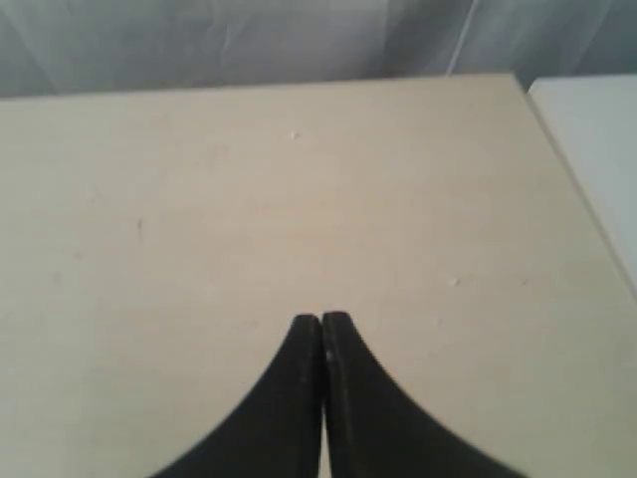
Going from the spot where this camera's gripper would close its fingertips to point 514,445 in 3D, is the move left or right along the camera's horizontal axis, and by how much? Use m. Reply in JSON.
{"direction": "right", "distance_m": 0.153}

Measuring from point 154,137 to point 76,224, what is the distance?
12.8cm

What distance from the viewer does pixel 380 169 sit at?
21.17 inches

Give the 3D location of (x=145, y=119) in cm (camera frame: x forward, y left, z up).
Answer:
(55.6, 19.3, 11.2)

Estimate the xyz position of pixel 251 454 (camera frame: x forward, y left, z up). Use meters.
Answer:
(0.064, 0.008, -0.030)

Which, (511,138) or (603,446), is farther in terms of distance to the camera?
(511,138)

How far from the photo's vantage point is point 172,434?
0.377 m

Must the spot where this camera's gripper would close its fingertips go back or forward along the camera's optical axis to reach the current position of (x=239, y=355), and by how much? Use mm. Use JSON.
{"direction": "forward", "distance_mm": 293}

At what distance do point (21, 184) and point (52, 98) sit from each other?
0.410 feet

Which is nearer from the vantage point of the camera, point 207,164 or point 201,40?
point 207,164

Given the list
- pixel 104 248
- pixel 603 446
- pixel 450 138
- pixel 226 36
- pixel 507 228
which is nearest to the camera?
pixel 603 446

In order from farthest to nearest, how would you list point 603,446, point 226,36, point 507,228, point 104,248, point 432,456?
point 226,36, point 507,228, point 104,248, point 603,446, point 432,456

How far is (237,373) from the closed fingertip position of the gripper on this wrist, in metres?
0.307

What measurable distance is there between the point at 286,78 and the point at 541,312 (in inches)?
19.22

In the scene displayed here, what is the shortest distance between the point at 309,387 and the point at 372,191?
0.444 meters

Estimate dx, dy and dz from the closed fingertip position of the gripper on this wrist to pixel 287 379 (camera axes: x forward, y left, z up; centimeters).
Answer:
(-3.5, 0.7, 0.6)

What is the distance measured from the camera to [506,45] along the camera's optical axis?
710mm

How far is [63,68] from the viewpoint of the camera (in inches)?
27.78

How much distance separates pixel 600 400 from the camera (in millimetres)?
413

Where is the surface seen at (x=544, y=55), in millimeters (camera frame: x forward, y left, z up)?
(728, -335, 240)

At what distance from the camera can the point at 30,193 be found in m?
0.488

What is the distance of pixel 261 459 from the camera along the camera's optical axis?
0.062m

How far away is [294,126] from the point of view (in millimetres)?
565

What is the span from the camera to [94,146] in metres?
0.527

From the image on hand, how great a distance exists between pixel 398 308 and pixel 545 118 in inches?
12.77

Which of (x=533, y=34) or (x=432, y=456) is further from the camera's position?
(x=533, y=34)

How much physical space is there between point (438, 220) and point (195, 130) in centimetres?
28.3
